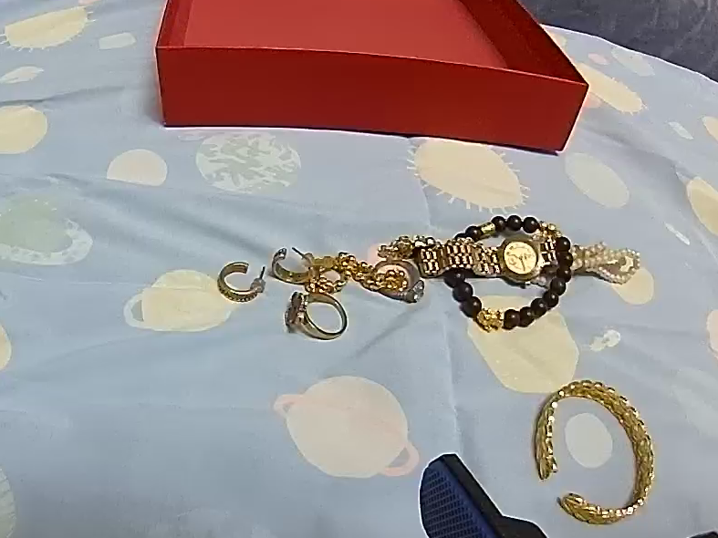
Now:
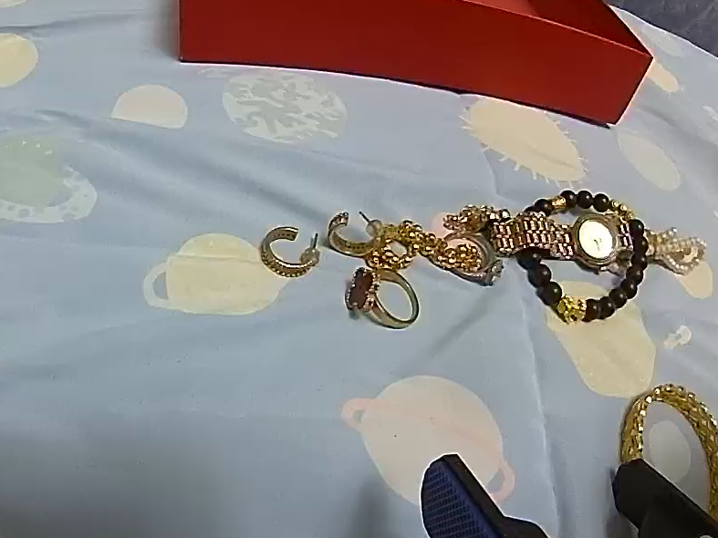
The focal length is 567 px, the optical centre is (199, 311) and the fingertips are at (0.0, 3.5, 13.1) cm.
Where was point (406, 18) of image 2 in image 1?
[360, 77]
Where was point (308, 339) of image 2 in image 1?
[251, 349]
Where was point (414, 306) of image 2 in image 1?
[342, 321]
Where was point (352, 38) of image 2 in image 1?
[312, 97]
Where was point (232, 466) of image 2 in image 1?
[184, 444]
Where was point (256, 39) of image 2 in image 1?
[229, 105]
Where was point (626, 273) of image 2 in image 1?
[549, 285]
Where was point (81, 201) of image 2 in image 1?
[80, 247]
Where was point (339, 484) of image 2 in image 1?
[268, 460]
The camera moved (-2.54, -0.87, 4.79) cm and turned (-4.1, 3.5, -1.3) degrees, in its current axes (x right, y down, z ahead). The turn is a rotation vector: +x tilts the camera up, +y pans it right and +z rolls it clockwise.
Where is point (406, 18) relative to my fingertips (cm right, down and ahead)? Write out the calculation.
Match in image 1: (360, 77)
Lens distortion: too large to triangulate
Depth ≈ 20.7 cm
Right of the camera ≈ 8.8 cm
Down from the camera ≈ -12.5 cm
From the fingertips = (right, down, depth) - fingertips = (8.8, -12.5, 20.7) - (0.0, 3.5, 13.1) = (8.8, -16.0, 7.6) cm
Would closing now pinch that exact spot? no
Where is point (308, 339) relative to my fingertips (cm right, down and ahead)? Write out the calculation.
Match in image 1: (251, 349)
Lens distortion: small
Corrected for the turn = (251, 349) rotated by (4.1, -3.5, 1.3) degrees = (216, 309)
Disparity in x = 216 - 308 = -92 px
Pixels from centre = 216 - 199 = 17 px
Depth = (focal length * move right - pixels from centre * move ahead) / disparity = (567 * (-2.54) - 17 * 4.79) / (-92) = (-1440.18 - 81.43) / (-92) = -1521.61 / (-92) = 16.5 cm
Right of the camera = (x - centre x) * depth / focal length = (308 - 199) * 16.5 / 567 = 3.2 cm
Down from the camera = (y - centre y) * depth / focal length = (339 - 311) * 16.5 / 567 = 0.8 cm
From the fingertips = (right, down, depth) - fingertips = (3.2, 0.8, 16.5) - (0.0, 3.5, 13.1) = (3.2, -2.7, 3.4) cm
Would closing now pinch that exact spot? no
